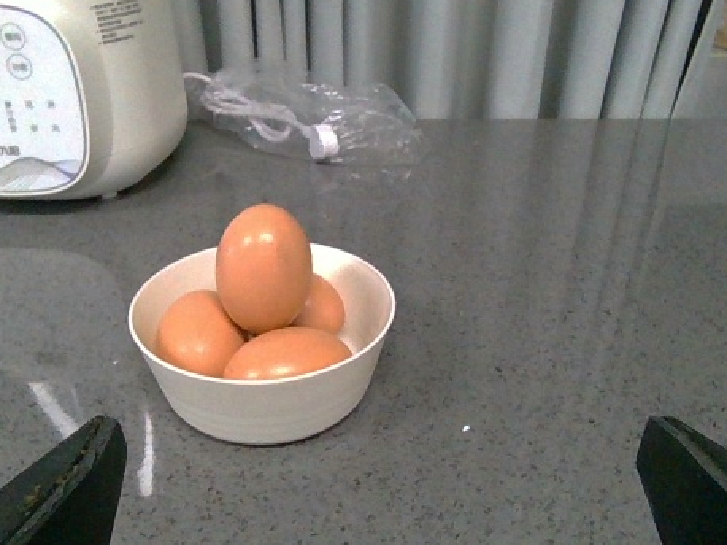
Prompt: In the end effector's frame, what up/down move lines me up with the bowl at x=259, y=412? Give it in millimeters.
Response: 96 millimeters down

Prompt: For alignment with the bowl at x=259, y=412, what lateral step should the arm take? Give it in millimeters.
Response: 32 millimeters left

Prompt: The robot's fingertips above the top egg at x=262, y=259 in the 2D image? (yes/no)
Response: No

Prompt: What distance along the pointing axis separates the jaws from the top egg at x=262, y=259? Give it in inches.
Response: 6.2 inches

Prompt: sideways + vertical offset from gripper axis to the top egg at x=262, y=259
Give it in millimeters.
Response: 32 millimeters left / 50 millimeters down

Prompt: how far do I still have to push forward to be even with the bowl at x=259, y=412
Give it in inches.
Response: 4.6 inches

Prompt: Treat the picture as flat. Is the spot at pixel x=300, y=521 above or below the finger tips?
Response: Below

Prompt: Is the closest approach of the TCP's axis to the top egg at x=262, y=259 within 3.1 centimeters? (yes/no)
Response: No

